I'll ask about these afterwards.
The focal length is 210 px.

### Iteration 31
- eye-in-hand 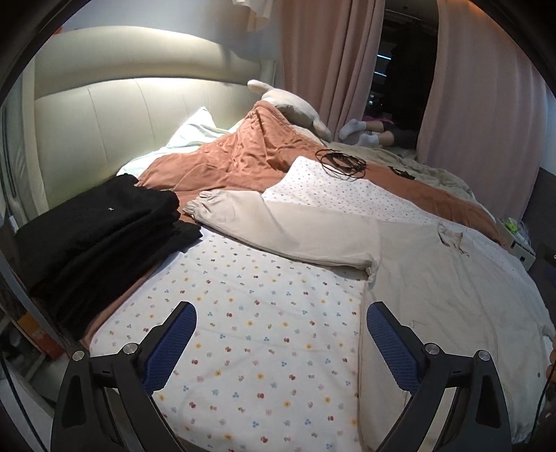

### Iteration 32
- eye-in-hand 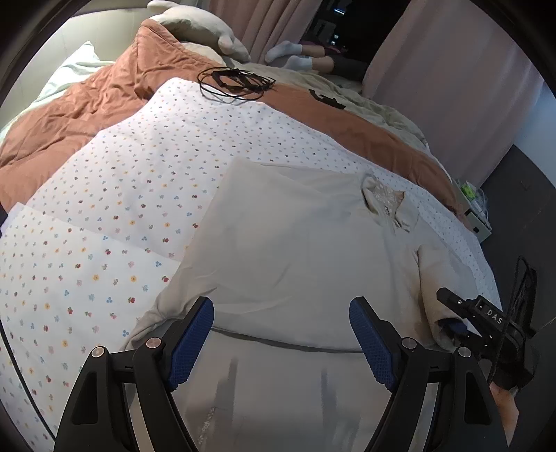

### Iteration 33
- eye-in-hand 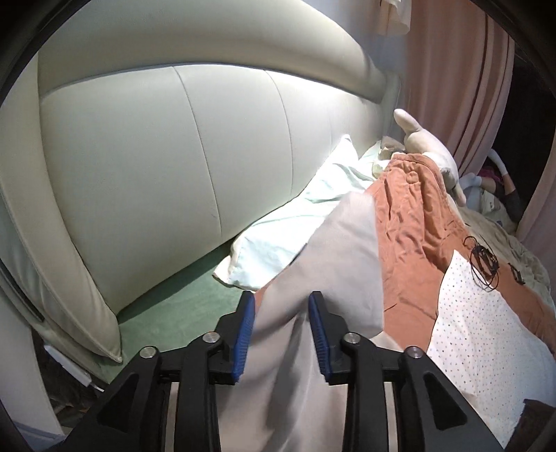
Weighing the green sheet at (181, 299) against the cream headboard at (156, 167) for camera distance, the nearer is the cream headboard.
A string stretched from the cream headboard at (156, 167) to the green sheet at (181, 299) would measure 9.1 inches.
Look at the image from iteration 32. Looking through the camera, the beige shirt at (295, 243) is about 10.6 inches away.
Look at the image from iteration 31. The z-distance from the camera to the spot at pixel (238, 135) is 34.2 inches.
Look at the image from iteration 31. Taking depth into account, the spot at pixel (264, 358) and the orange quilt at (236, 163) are 29.4 inches apart.
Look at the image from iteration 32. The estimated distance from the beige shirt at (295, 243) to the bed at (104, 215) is 10.3 inches.
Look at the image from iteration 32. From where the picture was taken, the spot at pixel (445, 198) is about 23.0 inches away.
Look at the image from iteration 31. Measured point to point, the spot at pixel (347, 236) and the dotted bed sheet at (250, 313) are 12.2 inches apart.
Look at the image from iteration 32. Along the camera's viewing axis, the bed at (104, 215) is 8.2 inches out.
